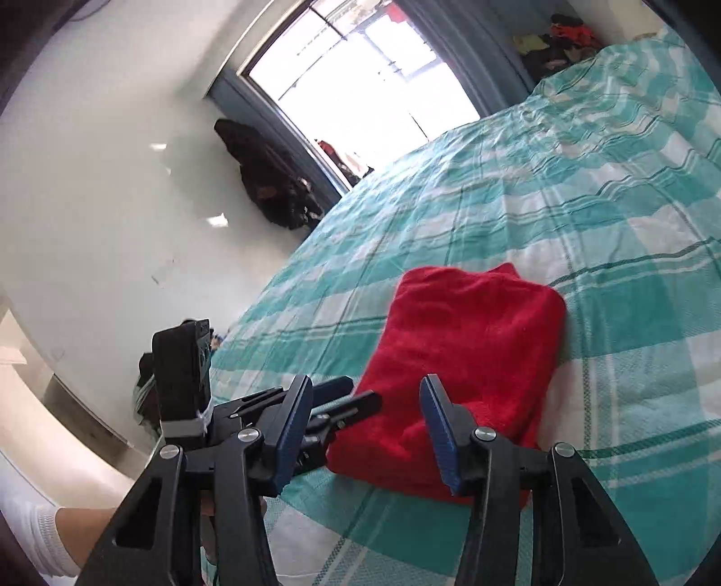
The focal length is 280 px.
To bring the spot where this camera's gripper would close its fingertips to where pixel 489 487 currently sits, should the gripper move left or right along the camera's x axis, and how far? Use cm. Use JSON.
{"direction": "right", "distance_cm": 2.9}

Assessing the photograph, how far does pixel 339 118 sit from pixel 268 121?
967 mm

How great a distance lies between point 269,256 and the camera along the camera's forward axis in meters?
2.433

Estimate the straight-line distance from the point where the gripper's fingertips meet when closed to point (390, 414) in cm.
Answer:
10.0

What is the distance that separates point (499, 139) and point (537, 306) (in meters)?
0.752

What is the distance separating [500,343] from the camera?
203 mm

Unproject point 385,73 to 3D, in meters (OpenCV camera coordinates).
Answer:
(0.234, -2.667, 2.278)

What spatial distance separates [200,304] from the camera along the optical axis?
74.22 inches

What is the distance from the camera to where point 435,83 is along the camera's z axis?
85.51 inches

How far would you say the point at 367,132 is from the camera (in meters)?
2.714

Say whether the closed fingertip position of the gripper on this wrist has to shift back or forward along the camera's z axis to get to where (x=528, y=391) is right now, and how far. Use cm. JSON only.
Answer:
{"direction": "forward", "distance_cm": 3.8}

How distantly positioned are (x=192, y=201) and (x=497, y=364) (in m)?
2.515

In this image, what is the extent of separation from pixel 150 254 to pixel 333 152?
2.135m

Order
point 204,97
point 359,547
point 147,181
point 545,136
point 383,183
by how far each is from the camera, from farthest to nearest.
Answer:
point 204,97 > point 147,181 > point 383,183 > point 545,136 > point 359,547

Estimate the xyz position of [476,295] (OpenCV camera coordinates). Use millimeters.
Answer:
(106, -14, 248)

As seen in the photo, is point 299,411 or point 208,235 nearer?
point 299,411

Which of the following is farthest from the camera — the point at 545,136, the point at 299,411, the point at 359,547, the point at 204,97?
the point at 204,97

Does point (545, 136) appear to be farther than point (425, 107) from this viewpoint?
No

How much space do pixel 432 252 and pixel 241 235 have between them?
2.258m

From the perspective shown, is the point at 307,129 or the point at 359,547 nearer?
the point at 359,547

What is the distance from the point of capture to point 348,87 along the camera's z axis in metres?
2.518

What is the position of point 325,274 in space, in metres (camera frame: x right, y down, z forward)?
(-0.091, -0.082, 0.641)

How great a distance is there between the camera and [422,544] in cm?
13.8

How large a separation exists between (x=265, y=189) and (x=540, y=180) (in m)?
2.309

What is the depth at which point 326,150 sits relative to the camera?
2686 millimetres

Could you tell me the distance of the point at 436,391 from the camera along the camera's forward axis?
0.334ft

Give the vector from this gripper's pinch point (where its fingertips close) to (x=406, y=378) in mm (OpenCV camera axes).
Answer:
(36, 23, 106)
